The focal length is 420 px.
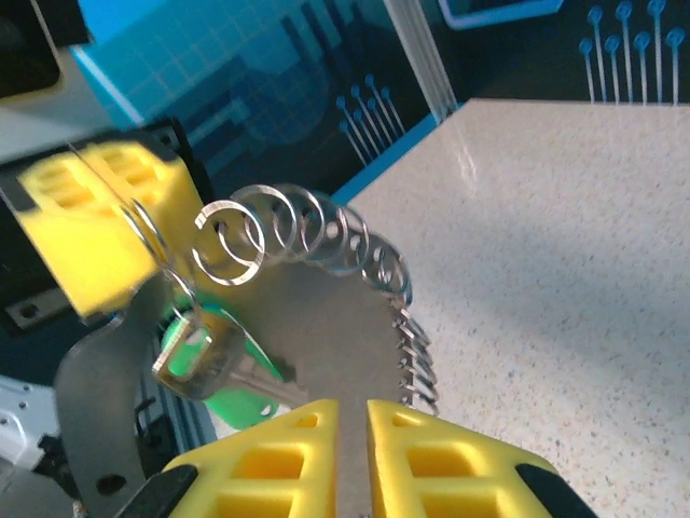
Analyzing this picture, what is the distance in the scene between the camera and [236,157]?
2.408 feet

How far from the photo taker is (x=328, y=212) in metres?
0.119

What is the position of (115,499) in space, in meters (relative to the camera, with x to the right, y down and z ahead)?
(-0.063, 0.064, 0.113)

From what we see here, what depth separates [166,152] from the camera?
14.5 centimetres

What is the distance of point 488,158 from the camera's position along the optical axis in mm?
654

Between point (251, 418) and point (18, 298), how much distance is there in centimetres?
11.4

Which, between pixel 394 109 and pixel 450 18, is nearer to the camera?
pixel 450 18

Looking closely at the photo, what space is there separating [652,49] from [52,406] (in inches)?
30.95

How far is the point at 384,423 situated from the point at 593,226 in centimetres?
47.0

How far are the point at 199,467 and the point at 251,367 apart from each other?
58mm

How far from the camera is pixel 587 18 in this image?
55.2cm

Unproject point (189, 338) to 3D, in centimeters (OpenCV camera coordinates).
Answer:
(-4.1, 2.0, 11.0)

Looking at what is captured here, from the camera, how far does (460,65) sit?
790mm

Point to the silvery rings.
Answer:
[313,233]

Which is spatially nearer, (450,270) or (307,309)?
(307,309)

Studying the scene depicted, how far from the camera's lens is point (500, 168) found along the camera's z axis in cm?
61.9

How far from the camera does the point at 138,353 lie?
0.108m

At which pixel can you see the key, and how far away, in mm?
(204, 365), 113 mm

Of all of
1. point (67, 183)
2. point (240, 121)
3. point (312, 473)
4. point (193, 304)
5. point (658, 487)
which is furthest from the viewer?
point (240, 121)
